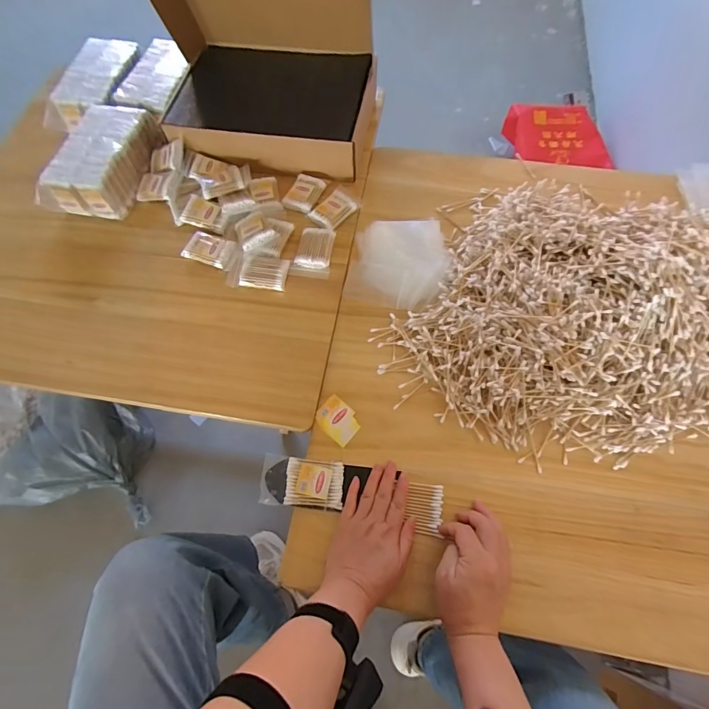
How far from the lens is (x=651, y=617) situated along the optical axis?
0.446 metres

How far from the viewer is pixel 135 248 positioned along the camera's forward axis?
2.231 feet

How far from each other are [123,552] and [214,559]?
0.393ft

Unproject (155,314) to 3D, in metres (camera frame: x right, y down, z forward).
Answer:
(-0.320, -0.063, 0.625)

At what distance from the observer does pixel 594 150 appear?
1276 mm

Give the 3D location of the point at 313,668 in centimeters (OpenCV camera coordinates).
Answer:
(-3.3, 25.0, 30.6)

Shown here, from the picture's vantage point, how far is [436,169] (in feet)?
2.441

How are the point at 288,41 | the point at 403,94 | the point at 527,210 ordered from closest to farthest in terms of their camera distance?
the point at 527,210 < the point at 288,41 < the point at 403,94

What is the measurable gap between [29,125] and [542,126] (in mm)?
1460

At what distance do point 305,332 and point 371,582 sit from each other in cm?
34.8

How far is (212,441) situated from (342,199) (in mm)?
713

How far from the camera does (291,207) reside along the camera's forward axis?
0.699 m

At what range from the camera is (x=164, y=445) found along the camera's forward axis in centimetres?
102.2

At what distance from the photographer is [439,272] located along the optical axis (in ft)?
2.019

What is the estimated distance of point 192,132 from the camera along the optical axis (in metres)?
0.699

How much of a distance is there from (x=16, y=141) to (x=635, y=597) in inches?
58.42

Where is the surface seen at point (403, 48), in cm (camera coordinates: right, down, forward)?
(18.8, -116.6, 151.7)

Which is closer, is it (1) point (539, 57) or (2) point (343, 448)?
(2) point (343, 448)

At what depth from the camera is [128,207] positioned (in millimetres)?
716

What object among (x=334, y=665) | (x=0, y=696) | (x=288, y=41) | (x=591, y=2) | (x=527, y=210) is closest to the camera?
(x=334, y=665)

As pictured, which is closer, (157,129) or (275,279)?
(275,279)

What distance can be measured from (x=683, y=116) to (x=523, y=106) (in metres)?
0.430
